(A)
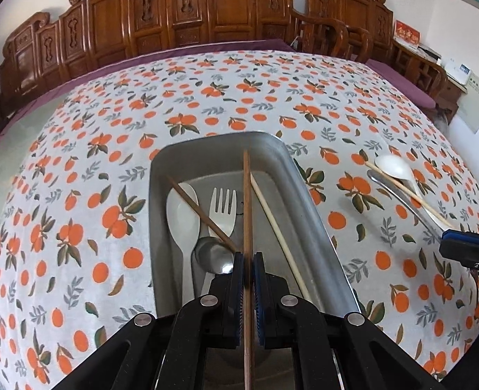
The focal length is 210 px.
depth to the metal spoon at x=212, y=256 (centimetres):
18.1
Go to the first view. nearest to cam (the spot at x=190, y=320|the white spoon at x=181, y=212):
spot at x=190, y=320
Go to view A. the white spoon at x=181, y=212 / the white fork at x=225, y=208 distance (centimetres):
4.0
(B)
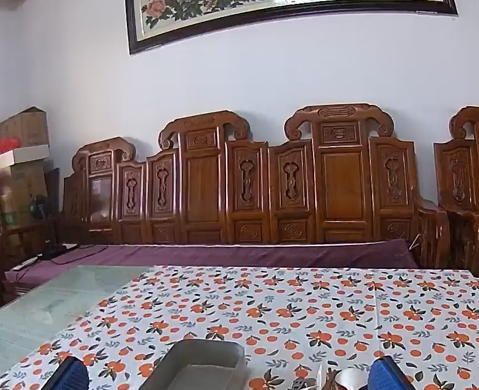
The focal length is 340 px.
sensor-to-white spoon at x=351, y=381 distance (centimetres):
43.1
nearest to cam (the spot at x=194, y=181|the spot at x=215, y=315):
spot at x=215, y=315
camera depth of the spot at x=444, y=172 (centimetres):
140.1
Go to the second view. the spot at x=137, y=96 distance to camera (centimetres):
195.7
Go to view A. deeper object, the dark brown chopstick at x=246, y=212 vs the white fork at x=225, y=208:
white fork
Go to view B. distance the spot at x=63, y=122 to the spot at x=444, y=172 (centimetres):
234.2
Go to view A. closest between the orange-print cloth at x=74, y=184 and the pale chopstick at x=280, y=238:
pale chopstick
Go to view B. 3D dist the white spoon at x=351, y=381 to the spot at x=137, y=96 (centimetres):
192.1
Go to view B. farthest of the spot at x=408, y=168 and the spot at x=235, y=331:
spot at x=408, y=168
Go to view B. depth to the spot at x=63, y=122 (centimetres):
218.1
